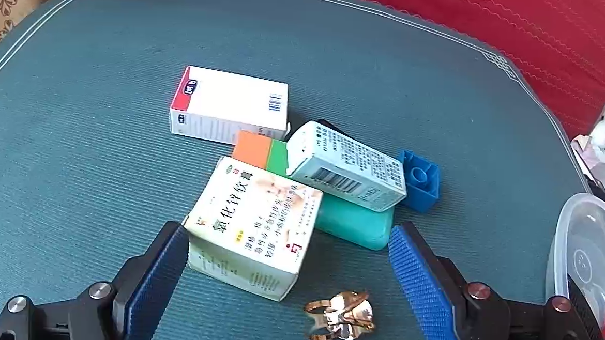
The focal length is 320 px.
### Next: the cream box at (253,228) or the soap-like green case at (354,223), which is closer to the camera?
cream box

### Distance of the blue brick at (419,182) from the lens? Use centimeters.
19.4

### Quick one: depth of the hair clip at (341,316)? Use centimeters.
13.4

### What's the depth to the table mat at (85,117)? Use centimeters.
19.3

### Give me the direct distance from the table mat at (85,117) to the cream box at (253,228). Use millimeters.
155

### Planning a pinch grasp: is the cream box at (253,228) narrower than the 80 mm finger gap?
Yes

